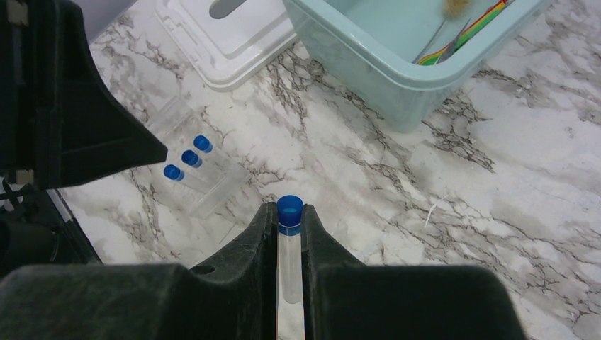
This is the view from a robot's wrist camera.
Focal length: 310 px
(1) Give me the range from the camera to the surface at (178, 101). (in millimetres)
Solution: 409 mm.
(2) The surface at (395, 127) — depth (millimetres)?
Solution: 325 mm.
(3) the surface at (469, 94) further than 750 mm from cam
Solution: No.
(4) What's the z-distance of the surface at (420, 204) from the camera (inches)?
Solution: 12.2 in.
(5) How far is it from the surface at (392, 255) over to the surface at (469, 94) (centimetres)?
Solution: 19.2 cm.
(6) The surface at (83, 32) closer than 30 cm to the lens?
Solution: Yes.
